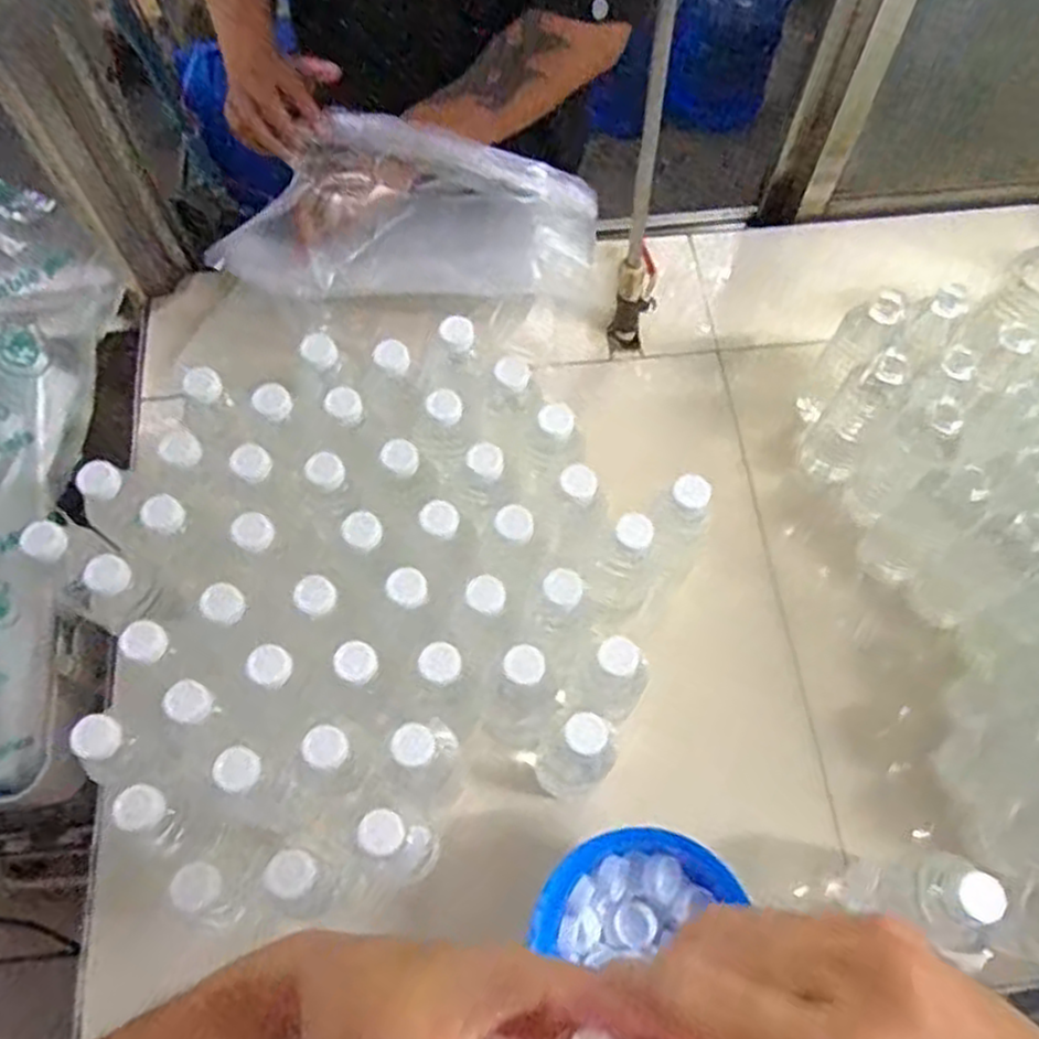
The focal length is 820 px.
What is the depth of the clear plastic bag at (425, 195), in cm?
83.6
